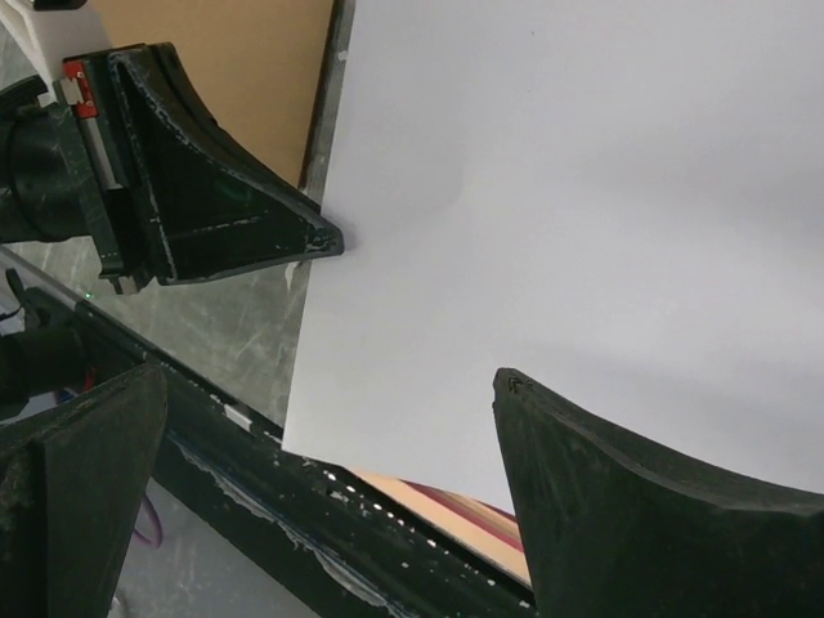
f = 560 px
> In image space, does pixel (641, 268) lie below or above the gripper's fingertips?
above
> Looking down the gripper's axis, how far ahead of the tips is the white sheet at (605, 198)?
4.9 in
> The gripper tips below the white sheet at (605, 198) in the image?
yes
